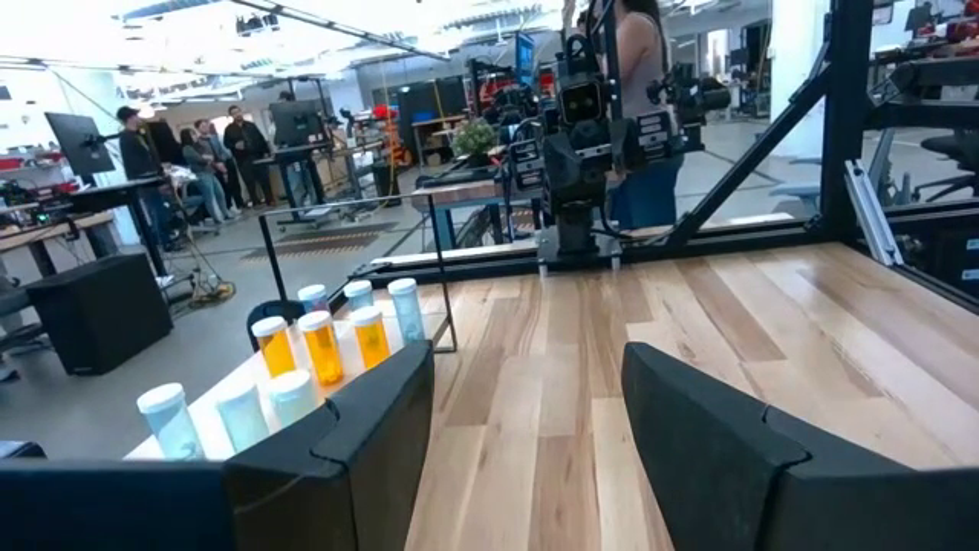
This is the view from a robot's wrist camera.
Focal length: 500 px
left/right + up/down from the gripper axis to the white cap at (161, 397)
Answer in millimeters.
Move the gripper 235 mm to the left and 133 mm down.

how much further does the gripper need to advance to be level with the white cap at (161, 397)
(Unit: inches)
Estimated 7.4 in.

